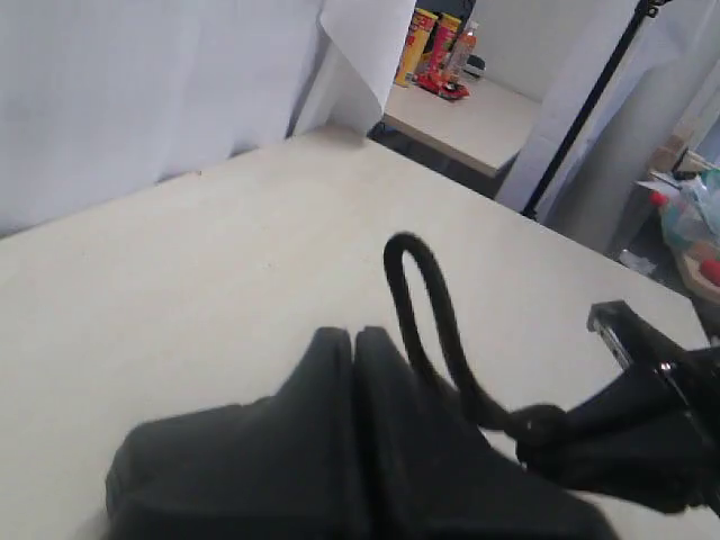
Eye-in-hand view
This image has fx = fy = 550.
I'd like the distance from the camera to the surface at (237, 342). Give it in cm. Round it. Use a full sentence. The surface at (237, 342) is at a depth of 44 centimeters.
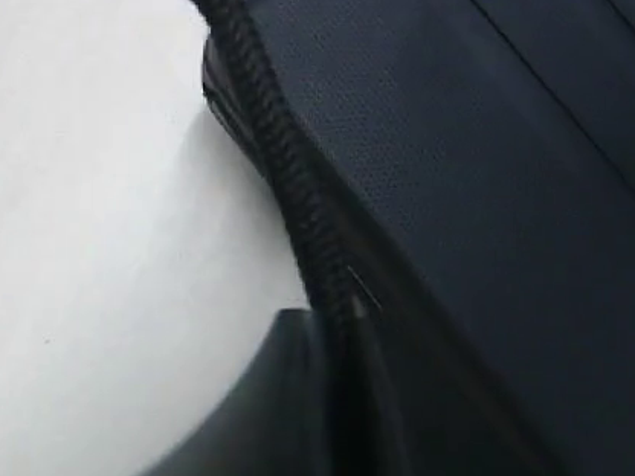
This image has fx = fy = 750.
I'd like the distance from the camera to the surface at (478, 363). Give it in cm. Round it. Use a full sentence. The surface at (478, 363) is at a depth of 20 centimeters.
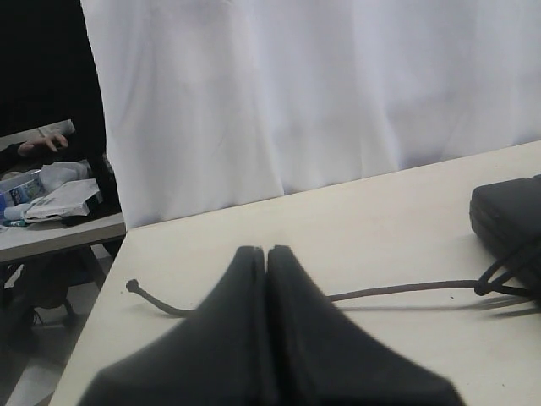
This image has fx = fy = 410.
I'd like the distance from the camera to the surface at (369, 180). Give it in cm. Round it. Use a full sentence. The surface at (369, 180) is at a depth of 69 centimeters.
